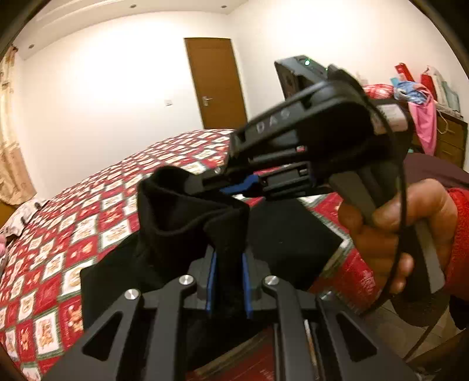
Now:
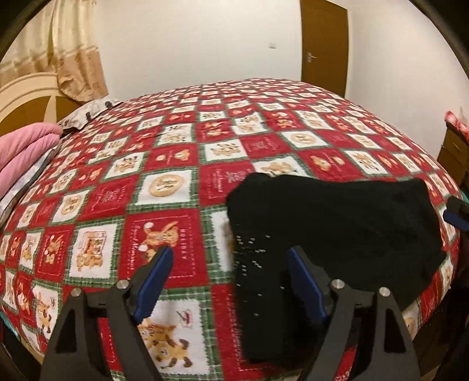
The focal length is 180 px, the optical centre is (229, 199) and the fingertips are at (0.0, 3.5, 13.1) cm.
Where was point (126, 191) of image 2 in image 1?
[56, 287]
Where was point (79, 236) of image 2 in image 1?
[37, 326]
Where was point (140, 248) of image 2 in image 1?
[69, 324]
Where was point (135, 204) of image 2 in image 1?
[61, 295]
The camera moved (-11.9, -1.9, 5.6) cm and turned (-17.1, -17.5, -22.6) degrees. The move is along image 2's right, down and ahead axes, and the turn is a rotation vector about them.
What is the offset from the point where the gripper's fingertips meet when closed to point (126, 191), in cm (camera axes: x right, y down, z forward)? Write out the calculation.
In image 1: (56, 287)
Lens distortion: too large to triangulate
Depth by eye ≈ 23.7 cm
Right of the camera ≈ -15.4 cm
Down from the camera ≈ -1.3 cm
From the fingertips = (right, down, depth) − fingertips = (-15.4, -1.3, 23.7) − (0.0, 3.5, 13.1) = (-15.4, -4.8, 10.6) cm
Would closing now pinch that exact spot? no
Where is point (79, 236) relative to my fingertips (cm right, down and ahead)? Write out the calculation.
In image 1: (37, 326)
Lens distortion: too large to triangulate
Depth by eye ≈ 17.9 cm
Right of the camera ≈ -20.6 cm
Down from the camera ≈ 5.1 cm
From the fingertips = (right, down, depth) − fingertips = (-20.6, 5.1, 17.9) − (0.0, 3.5, 13.1) = (-20.6, 1.6, 4.8) cm
Would closing now pinch that exact spot? no
